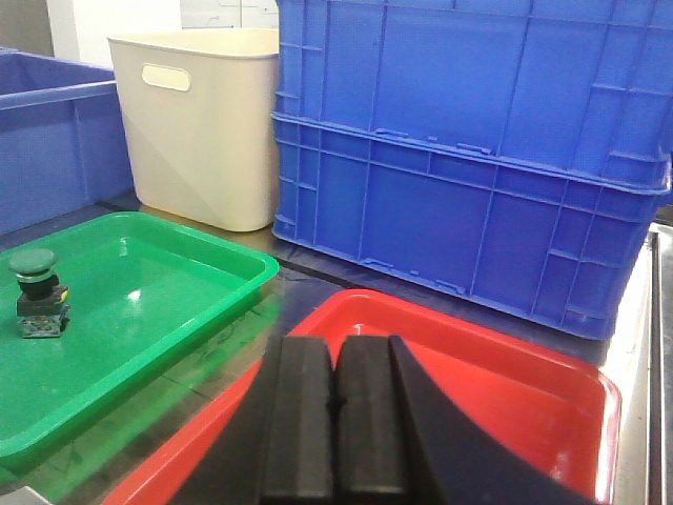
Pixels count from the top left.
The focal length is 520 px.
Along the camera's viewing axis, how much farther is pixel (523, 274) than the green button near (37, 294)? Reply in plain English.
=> The depth gap between the green button near (37, 294) and the farther pixel (523, 274) is 7.6 cm.
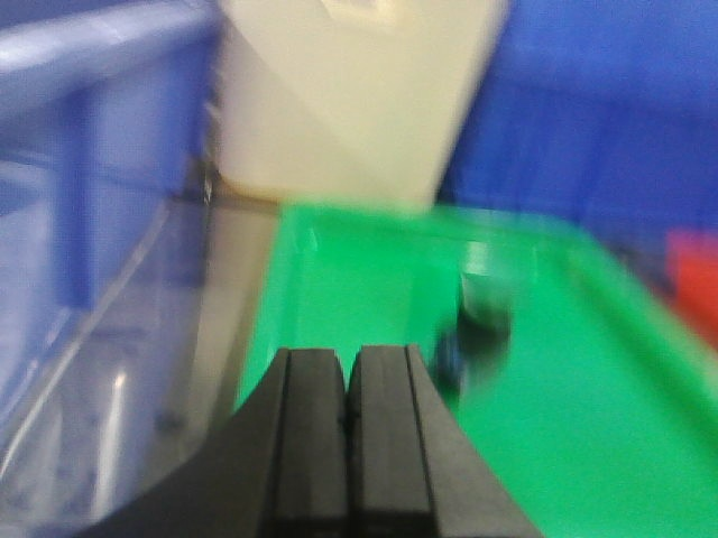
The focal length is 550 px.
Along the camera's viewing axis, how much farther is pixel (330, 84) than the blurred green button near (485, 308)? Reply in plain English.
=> The depth gap between the blurred green button near (485, 308) and the farther pixel (330, 84) is 19.6 cm.
